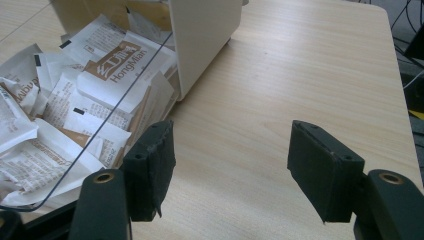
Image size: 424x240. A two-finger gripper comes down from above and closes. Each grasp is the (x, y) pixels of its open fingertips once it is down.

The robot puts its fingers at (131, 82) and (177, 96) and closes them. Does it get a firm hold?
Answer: Yes

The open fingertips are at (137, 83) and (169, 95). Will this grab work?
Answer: Yes

